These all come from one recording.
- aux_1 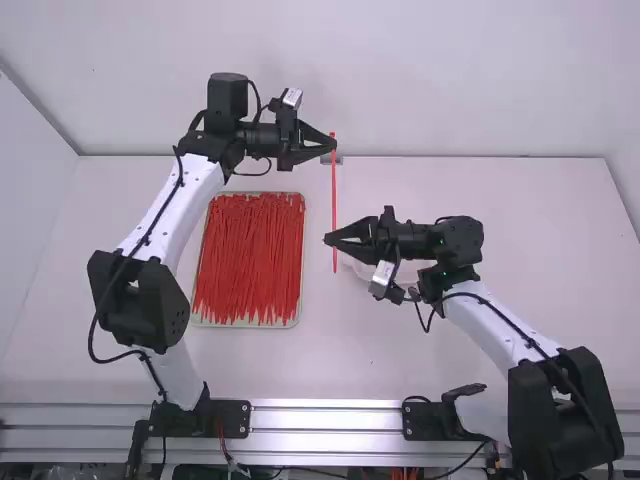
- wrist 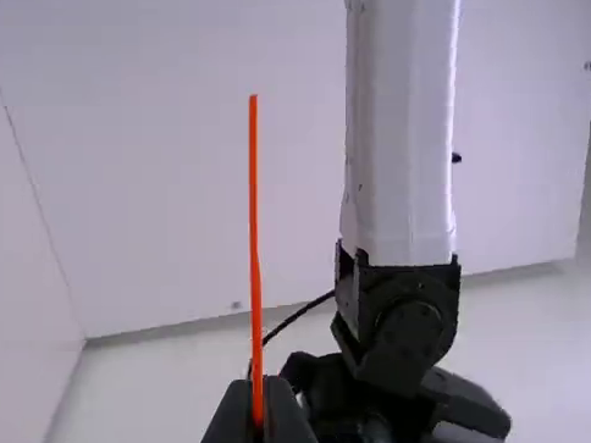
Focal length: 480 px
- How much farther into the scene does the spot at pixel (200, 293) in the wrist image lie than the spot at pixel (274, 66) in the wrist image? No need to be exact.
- Approx. 13 centimetres
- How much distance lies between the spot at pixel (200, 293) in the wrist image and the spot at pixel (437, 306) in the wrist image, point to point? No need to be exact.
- Approx. 69 centimetres
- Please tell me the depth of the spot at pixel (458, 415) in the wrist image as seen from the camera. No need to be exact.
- Approx. 30 centimetres
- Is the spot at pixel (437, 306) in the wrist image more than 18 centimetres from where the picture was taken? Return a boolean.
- True
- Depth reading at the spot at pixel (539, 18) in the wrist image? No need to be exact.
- Approx. 81 centimetres
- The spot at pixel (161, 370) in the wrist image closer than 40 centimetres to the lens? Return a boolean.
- False
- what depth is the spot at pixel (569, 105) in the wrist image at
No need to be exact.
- Approx. 87 centimetres
